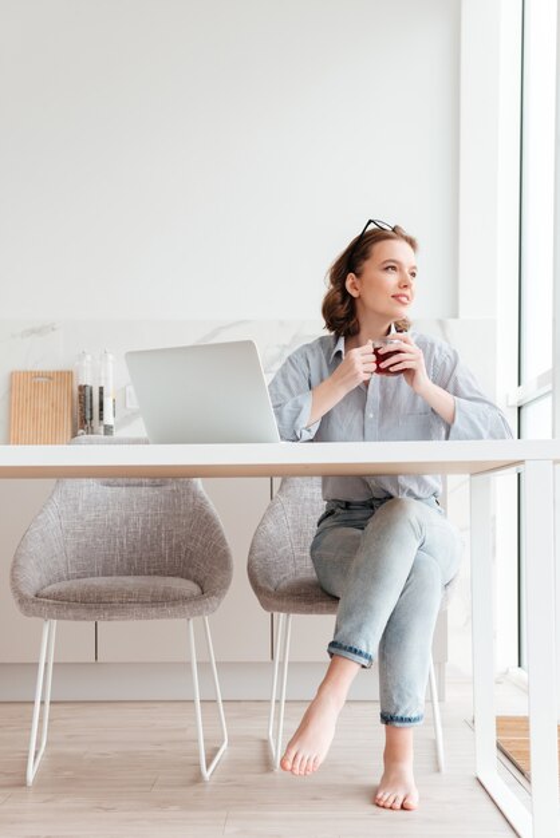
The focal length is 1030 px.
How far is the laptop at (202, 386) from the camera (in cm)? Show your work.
Edge pixels: (134, 390), (268, 390)
Actual size ≈ 22.4 cm
Size in pixels = 268 - 134 = 134 px
Depth = focal length * actual size / size in pixels = 1030 * 22.4 / 134 = 172.2 cm
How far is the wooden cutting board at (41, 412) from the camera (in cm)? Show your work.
Edge pixels: (40, 370), (40, 445)
Actual size ≈ 28.9 cm
Size in pixels = 445 - 370 = 75 px
Depth = focal length * actual size / size in pixels = 1030 * 28.9 / 75 = 396.9 cm
